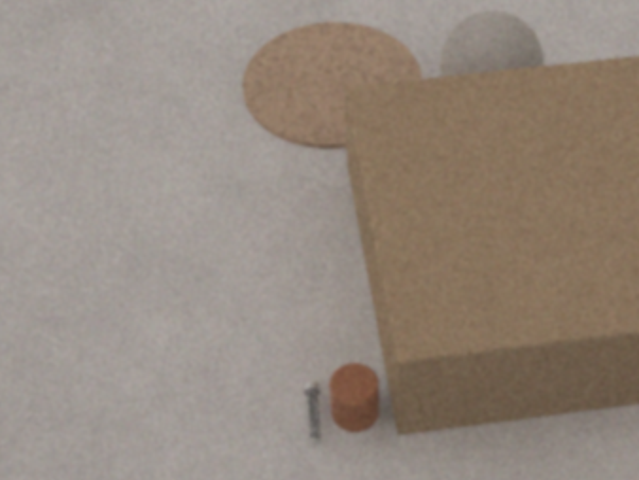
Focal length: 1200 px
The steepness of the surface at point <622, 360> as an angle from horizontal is 90 deg.
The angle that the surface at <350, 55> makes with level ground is 0 deg.
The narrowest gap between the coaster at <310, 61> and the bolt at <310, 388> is 0.154 m.
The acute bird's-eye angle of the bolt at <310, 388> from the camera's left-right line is 86 deg.
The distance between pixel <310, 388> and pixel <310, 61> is 0.226 m.
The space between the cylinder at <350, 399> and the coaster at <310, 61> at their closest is 0.156 m.
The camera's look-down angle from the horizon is 50 deg.
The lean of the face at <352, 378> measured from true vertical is 90 deg.
